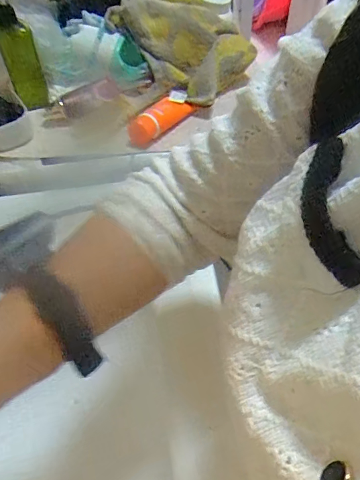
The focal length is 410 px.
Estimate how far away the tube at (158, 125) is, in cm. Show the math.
Opposite edges: (131, 144), (191, 104)
Real size: about 11.4 cm
Size in pixels = sqrt((191 - 131)^2 + (144 - 104)^2) = 72 px
Distance from the camera = focal length * real size / size in pixels = 410 * 11.4 / 72 = 64.9 cm
